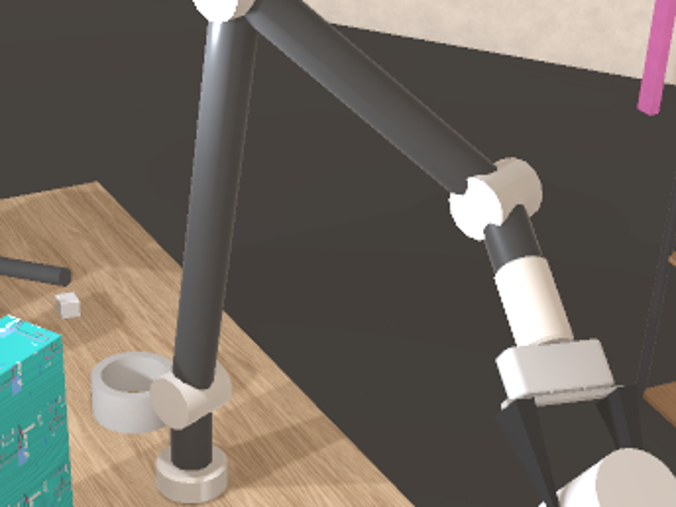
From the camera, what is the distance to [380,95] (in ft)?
4.095

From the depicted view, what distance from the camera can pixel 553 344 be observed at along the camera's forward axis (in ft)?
3.990

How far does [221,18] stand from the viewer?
4.039ft

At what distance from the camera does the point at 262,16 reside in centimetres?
123.4

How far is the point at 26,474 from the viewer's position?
4.513 ft

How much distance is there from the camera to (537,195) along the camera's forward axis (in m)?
1.289

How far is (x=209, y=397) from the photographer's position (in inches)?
58.01

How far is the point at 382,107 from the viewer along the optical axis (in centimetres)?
125.0

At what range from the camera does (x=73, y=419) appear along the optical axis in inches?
64.85
